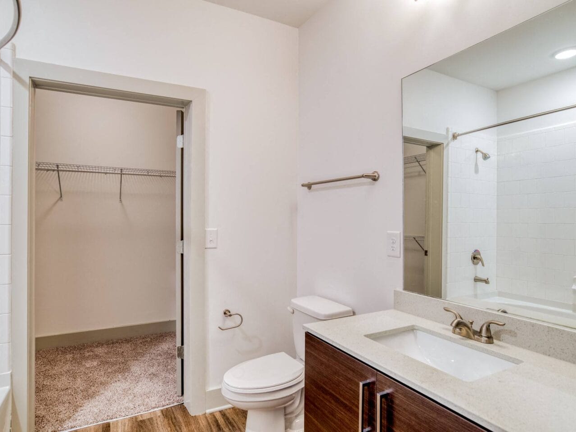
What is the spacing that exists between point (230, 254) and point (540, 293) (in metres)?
1.58

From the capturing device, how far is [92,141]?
3.01m

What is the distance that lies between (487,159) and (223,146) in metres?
1.45

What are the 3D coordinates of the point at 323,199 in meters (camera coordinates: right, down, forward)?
(0.23, -0.11, 2.13)

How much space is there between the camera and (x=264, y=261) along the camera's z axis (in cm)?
226

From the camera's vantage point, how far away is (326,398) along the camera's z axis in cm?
120

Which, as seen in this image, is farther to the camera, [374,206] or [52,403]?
[52,403]

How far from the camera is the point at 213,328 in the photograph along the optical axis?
6.81 ft

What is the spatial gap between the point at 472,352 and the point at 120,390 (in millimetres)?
2221

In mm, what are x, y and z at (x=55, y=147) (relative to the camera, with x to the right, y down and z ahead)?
(-2090, -612, 2877)

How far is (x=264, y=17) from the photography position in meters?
2.25

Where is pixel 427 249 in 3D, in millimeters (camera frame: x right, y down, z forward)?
(617, 149, 1495)

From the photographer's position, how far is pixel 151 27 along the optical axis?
6.23 feet

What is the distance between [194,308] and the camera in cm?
200

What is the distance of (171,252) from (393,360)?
283 centimetres

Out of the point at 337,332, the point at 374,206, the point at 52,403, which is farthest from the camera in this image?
the point at 52,403

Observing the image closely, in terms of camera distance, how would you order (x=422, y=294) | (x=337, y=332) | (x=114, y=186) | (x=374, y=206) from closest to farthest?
(x=337, y=332)
(x=422, y=294)
(x=374, y=206)
(x=114, y=186)

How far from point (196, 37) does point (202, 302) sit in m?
1.65

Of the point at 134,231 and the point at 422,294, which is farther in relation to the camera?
the point at 134,231

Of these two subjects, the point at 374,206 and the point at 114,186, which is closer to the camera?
the point at 374,206

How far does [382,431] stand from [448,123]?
1.18m

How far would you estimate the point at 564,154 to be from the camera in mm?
1073

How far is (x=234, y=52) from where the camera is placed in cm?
216
